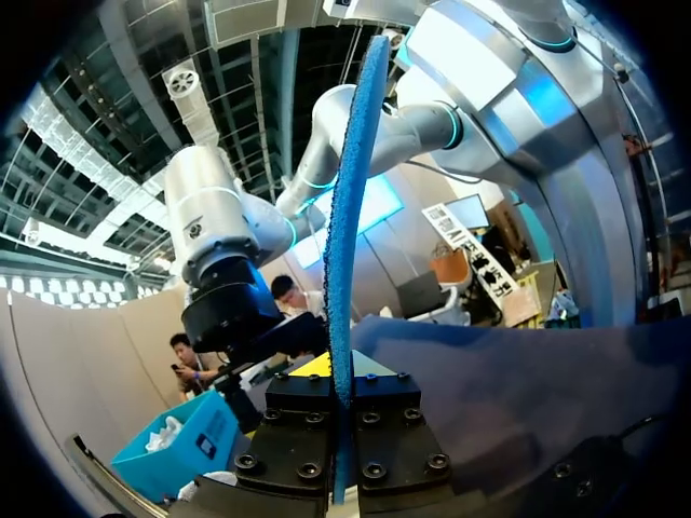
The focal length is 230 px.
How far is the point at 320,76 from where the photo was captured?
12.061 ft

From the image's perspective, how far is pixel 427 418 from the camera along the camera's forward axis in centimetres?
26.8

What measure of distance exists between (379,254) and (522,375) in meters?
1.980

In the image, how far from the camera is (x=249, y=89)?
3530 millimetres

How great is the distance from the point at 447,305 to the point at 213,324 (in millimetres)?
1483

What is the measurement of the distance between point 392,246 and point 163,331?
263.8 cm

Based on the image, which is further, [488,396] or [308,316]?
[488,396]

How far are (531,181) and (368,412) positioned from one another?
24.27 inches

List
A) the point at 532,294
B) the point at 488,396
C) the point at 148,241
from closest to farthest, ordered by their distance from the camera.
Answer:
the point at 488,396, the point at 532,294, the point at 148,241

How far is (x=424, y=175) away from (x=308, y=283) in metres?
1.908

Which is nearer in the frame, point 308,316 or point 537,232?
point 308,316

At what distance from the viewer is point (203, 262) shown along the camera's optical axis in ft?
0.622

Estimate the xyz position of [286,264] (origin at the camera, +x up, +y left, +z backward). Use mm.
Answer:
(-6, 581, -2278)

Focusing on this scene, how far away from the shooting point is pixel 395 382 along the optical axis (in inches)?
3.04

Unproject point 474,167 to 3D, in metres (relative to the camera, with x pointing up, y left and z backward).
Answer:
(0.232, -0.314, -0.449)

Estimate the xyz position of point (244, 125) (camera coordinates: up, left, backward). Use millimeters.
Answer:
(3325, 2378, -4366)

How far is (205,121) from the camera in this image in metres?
3.196

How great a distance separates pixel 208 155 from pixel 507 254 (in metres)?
2.665

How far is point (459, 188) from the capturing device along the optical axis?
259.1cm

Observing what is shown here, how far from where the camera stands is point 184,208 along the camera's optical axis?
0.195 m

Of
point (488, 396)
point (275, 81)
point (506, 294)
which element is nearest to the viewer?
point (488, 396)

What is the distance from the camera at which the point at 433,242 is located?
2.316 m

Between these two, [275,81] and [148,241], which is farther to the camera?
[148,241]
